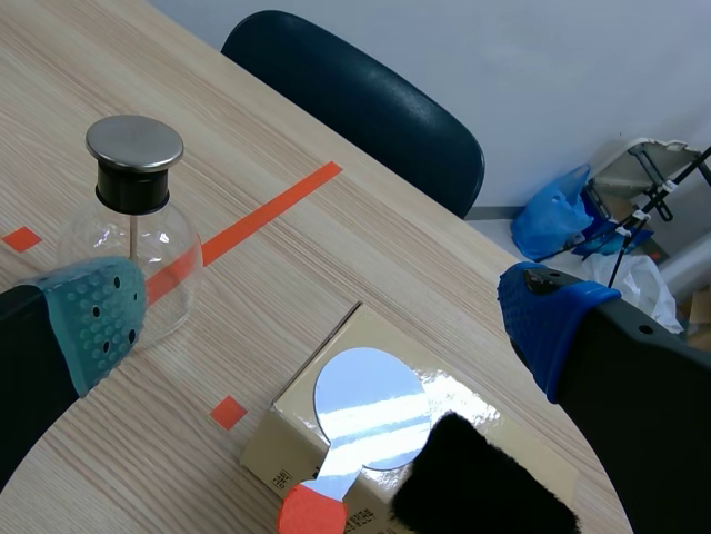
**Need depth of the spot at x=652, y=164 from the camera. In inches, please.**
The camera is 68.3 inches from the spot at x=652, y=164.

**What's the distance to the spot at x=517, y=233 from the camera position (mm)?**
It's 1956 millimeters away.

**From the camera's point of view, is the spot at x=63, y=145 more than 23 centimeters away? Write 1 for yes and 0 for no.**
1

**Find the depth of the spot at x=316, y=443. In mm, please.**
I'd say 220 millimeters.

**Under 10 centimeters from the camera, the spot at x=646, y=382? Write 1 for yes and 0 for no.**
1

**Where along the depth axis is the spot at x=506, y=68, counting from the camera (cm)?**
Maybe 127.8 centimeters.

